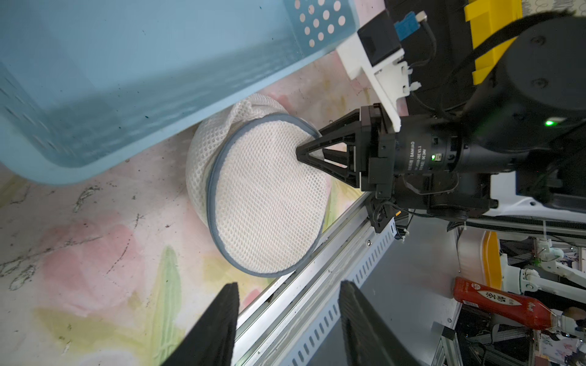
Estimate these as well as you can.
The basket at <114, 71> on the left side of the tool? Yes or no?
yes
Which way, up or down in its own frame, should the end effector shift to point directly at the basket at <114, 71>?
up
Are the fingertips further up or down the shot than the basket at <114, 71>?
down
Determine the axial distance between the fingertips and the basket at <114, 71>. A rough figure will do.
12 centimeters
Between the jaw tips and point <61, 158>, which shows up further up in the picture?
point <61, 158>
